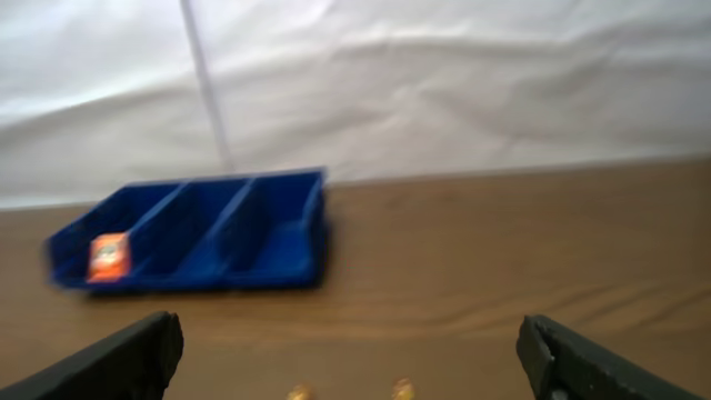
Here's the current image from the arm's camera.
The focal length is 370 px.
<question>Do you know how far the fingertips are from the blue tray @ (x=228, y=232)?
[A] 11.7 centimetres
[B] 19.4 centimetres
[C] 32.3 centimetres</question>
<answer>[C] 32.3 centimetres</answer>
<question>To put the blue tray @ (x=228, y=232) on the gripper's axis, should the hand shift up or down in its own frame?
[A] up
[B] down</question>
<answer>[B] down</answer>
